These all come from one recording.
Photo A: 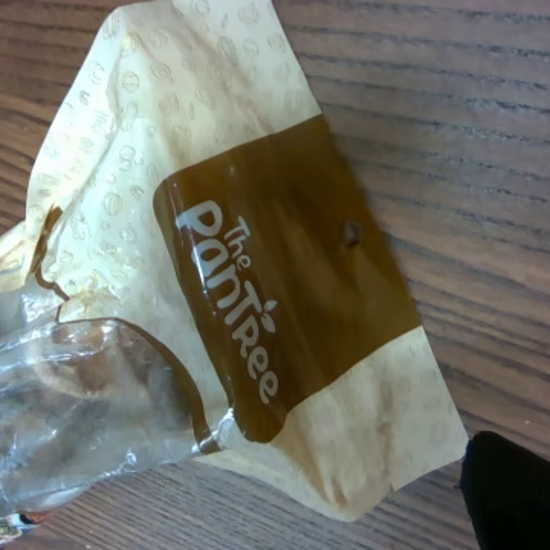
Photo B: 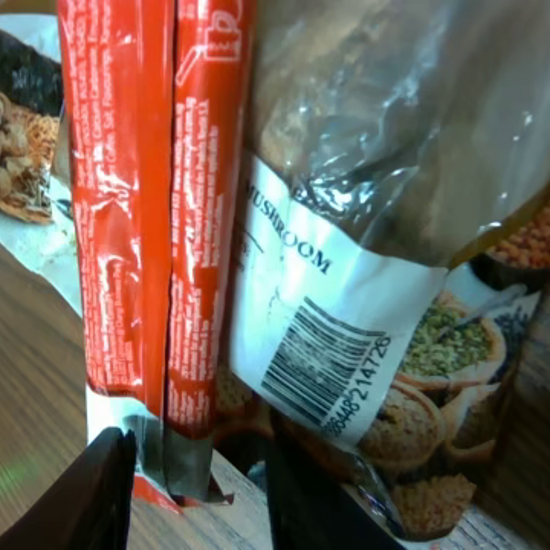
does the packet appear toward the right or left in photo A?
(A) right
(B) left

B

